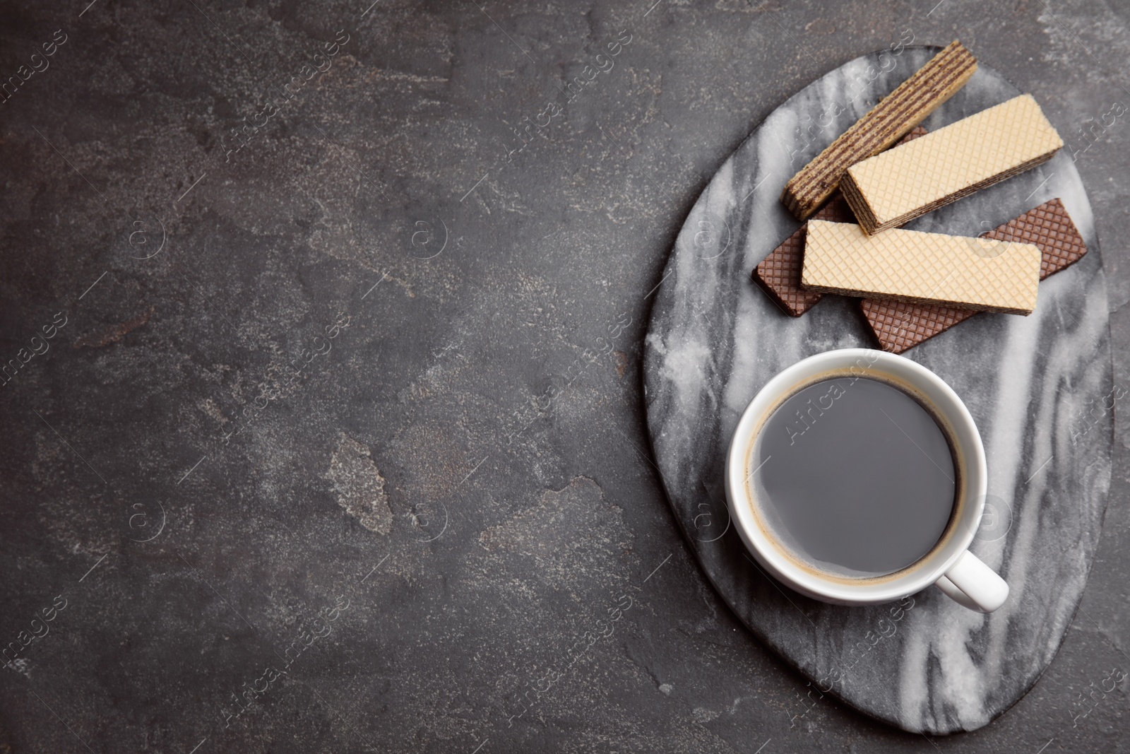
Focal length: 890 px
- nearest to cam (the point at column 538, row 313|the dark chocolate wafer bar near column 939, row 319): The dark chocolate wafer bar near column 939, row 319
- the marble serving board near column 977, row 358 depth from viewpoint: 32.7 centimetres
- farther from camera (the light wafer bar near column 922, row 268 vs the point at column 46, row 408): The point at column 46, row 408
